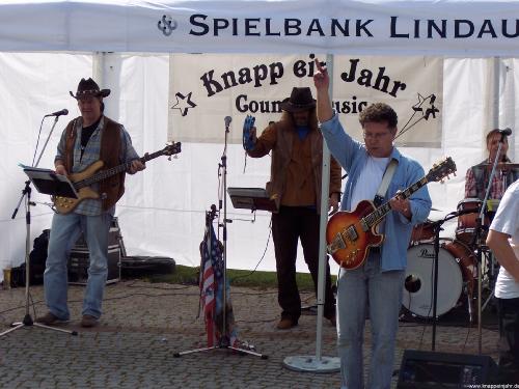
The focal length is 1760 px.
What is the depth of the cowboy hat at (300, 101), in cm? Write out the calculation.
Edge pixels: (280, 102), (315, 102)
Physical size ≈ 25.9 cm
Size in pixels = 315 - 280 = 35 px
Distance = focal length · physical size / size in pixels = 1760 · 25.9 / 35 = 1302.4 cm
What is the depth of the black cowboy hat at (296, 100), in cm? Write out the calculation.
Edge pixels: (281, 102), (315, 102)
Physical size ≈ 25.8 cm
Size in pixels = 315 - 281 = 34 px
Distance = focal length · physical size / size in pixels = 1760 · 25.8 / 34 = 1335.5 cm
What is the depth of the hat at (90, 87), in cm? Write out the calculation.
Edge pixels: (69, 92), (110, 90)
Physical size ≈ 30.9 cm
Size in pixels = √((110 - 69)² + (92 - 90)²) = 41 px
Distance = focal length · physical size / size in pixels = 1760 · 30.9 / 41 = 1326.4 cm
